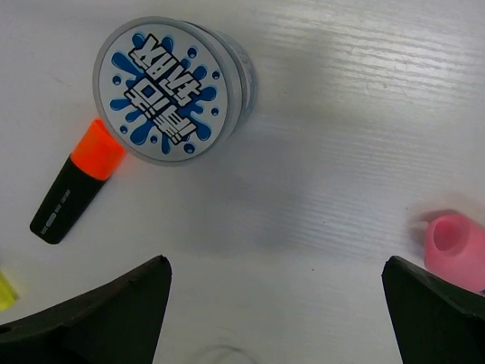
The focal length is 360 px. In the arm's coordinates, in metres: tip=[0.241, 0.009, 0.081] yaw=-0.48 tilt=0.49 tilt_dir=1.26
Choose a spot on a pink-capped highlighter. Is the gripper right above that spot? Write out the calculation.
Pink-capped highlighter: at (466, 256)
Spot straight below the gripper: (290, 190)
Gap right in the image ≈ 0.105 m
Gap up in the image ≈ -0.026 m
Image right, in the arm's axes = (cos(yaw), sin(yaw)) = (cos(-0.48), sin(-0.48)) = (0.887, -0.462)
Image up, in the arm's axes = (-sin(yaw), cos(yaw)) = (0.462, 0.887)
Move = gap right × image right + gap up × image up = 0.105 × (0.887, -0.462) + (-0.026) × (0.462, 0.887) = (0.081, -0.072) m
New position = tip + move = (0.241, 0.009) + (0.081, -0.072) = (0.322, -0.063) m
Length of the move = √(0.081² + (-0.072)²) = 0.108 m
Lined up (within 0.02 m)? 0.108 ≥ 0.02, so no
